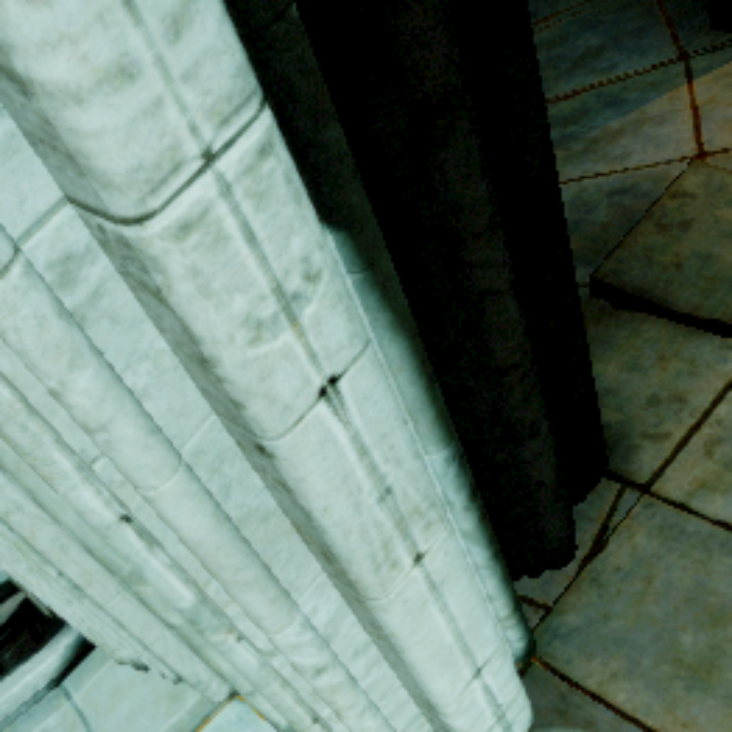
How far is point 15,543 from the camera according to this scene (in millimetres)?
2800

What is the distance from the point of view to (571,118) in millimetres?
5304

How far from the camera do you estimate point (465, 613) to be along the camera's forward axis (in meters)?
2.38

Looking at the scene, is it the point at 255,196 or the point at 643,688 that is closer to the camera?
the point at 255,196

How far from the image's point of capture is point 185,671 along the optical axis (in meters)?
3.24

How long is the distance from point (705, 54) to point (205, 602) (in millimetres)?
4325

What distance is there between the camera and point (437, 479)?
7.90ft

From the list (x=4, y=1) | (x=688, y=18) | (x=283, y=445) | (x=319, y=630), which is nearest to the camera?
(x=4, y=1)

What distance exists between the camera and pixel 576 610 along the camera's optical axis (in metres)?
3.25

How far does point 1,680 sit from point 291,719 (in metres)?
1.87

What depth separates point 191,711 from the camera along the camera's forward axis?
3446 millimetres

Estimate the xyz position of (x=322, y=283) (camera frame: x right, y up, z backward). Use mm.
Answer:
(-82, 126, -1604)

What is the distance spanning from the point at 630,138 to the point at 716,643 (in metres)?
2.87

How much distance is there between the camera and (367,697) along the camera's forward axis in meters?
2.49

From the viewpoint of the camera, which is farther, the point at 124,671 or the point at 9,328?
the point at 124,671

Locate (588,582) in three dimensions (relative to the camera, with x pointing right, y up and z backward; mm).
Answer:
(819, -830, -3321)

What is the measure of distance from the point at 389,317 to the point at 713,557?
74.7 inches

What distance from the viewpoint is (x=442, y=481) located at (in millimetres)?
2407

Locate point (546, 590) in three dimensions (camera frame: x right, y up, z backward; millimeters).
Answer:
(675, -874, -3357)

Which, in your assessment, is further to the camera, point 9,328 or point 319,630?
point 319,630

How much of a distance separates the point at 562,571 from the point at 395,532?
1595mm

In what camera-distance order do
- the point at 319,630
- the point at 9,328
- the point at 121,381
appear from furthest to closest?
the point at 319,630, the point at 121,381, the point at 9,328

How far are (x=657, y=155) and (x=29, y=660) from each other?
12.8 ft
